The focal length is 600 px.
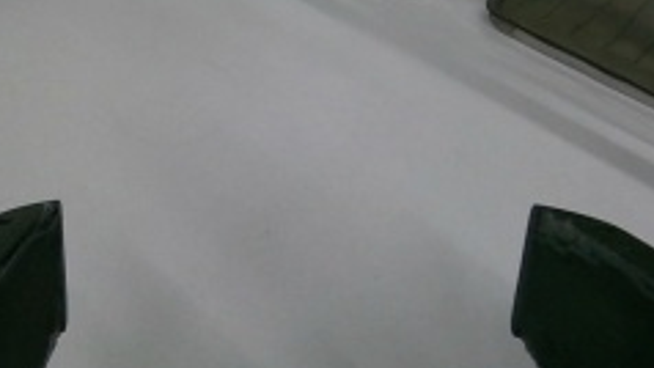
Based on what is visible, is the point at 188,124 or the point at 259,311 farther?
the point at 188,124

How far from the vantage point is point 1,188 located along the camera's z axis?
0.15m

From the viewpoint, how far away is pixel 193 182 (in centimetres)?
16.0

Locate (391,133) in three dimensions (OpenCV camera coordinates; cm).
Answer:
(1.8, -1.5, 17.8)

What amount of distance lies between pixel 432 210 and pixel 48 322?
4.20 inches

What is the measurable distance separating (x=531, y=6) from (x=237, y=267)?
12.8cm

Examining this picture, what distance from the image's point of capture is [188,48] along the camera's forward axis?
196 millimetres

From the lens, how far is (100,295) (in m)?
0.14

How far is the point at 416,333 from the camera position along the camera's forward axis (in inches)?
5.45

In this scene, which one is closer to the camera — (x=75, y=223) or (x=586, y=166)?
(x=75, y=223)

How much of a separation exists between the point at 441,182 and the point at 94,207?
0.09 m

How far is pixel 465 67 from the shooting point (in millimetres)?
199

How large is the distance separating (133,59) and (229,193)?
0.218 ft

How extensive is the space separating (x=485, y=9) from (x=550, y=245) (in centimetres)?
14.9

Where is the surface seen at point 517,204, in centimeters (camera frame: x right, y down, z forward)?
(4.8, 0.5, 16.5)

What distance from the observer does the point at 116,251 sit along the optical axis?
0.14 meters

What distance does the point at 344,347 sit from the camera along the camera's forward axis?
0.14 metres

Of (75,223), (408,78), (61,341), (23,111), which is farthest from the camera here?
(408,78)

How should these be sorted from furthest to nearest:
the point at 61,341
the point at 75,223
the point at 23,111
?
the point at 23,111, the point at 75,223, the point at 61,341

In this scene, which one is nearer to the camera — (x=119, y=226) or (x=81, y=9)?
(x=119, y=226)

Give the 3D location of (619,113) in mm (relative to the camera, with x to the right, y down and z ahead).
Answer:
(85, -21, 192)

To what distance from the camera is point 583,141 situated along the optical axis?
0.18 m
